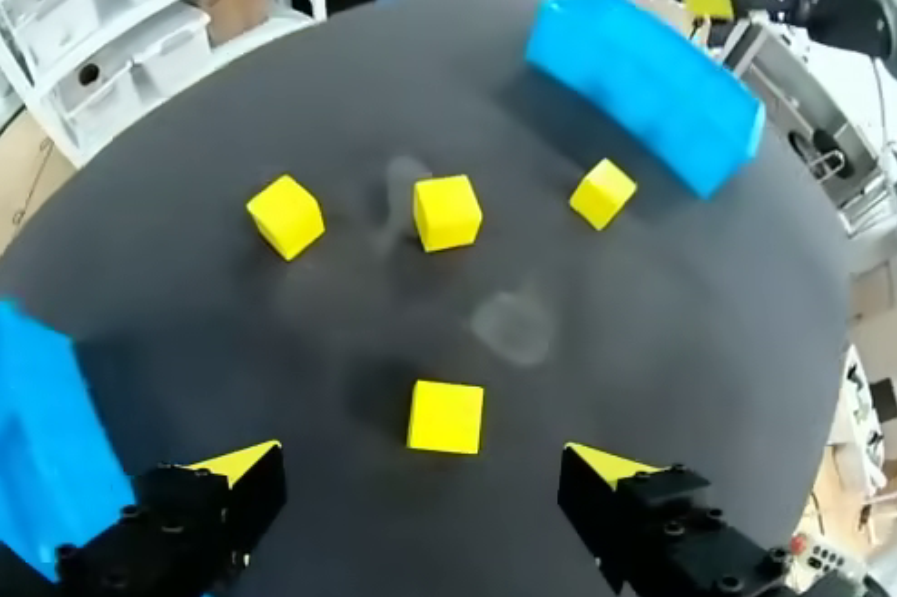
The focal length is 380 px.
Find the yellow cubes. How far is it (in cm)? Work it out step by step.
Position in the image: (447, 416)
Edges: (410, 414), (481, 421)
Size in the image = √((481 - 410)² + (421 - 414)²) = 71 px
True size ≈ 3.1 cm
Distance = focal length · true size / size in the image = 380 · 3.1 / 71 = 16.6 cm
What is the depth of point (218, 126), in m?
0.247
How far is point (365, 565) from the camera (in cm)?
16.0
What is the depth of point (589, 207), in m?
0.233
